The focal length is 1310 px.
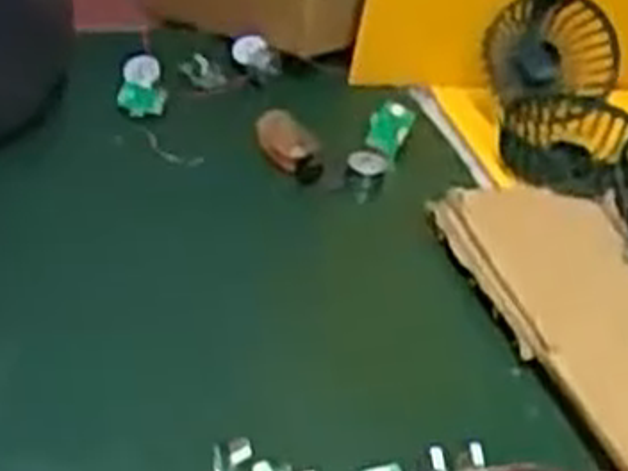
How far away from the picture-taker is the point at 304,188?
0.829m

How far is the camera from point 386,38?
1263mm

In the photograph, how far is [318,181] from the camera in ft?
2.721

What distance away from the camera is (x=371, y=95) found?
36.44 inches

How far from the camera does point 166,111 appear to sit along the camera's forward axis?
0.869m

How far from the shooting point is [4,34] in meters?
0.866

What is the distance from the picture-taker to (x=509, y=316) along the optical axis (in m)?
0.708

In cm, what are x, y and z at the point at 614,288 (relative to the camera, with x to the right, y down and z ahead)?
(16.2, 2.9, 75.9)

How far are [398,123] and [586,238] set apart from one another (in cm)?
15.0

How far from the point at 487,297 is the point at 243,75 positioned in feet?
0.937

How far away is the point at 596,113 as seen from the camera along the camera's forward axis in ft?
2.982

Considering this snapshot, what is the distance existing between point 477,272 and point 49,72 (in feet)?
1.051

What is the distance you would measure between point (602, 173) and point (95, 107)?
0.321 meters

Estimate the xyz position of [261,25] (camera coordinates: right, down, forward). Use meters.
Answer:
(-0.038, -0.153, 0.963)

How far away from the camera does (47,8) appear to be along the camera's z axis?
0.886 meters

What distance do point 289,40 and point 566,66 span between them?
0.198 metres

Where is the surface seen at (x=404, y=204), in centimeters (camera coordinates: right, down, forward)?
(5.4, -1.9, 82.2)
